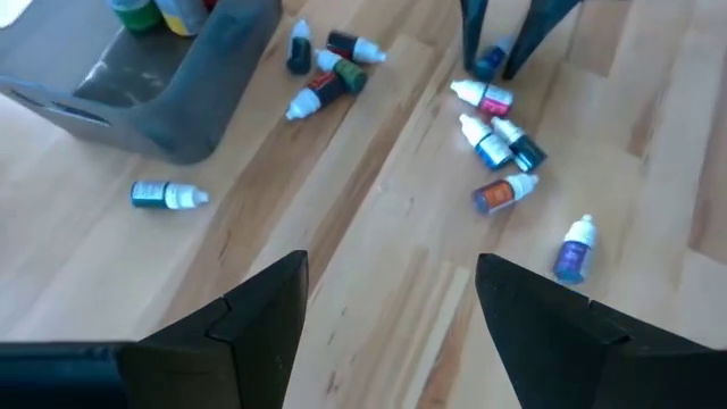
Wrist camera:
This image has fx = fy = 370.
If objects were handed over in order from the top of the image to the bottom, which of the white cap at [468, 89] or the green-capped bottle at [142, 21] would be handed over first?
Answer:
the green-capped bottle
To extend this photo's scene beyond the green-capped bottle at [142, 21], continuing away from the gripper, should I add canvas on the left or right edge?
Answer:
left
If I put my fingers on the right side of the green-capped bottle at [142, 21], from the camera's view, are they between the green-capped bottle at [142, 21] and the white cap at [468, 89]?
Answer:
yes
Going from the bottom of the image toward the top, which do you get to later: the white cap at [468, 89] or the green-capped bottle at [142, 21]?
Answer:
the green-capped bottle
